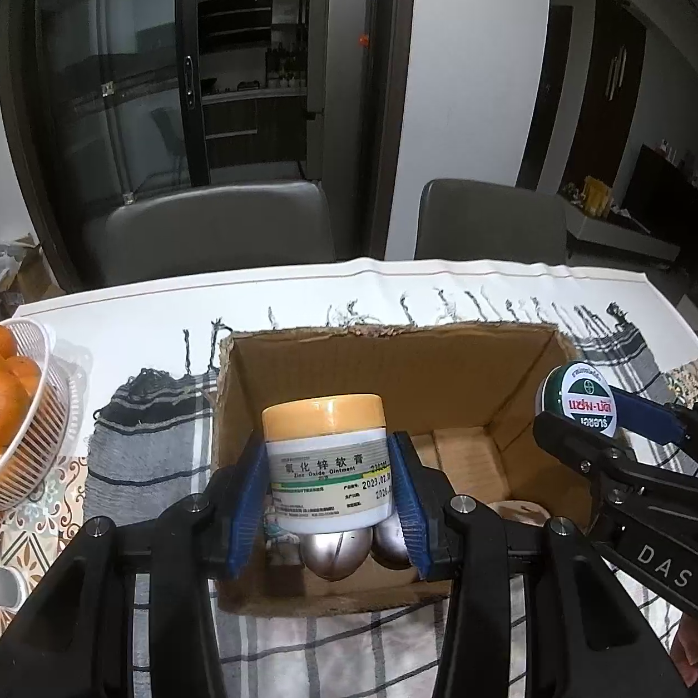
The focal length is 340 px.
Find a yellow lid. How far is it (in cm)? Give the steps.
Position in the image: (340, 413)
Endpoints: (262, 423), (382, 408)
Apparent size = sqrt((382 - 262)^2 + (423 - 408)^2) = 121 px
True size ≈ 3.7 cm
Depth = focal length * true size / apparent size = 340 * 3.7 / 121 = 10.4 cm
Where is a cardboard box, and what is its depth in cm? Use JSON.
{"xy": [458, 386], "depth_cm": 24.9}
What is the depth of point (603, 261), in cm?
198.9
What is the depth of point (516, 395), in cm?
26.4
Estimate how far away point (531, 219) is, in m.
0.56
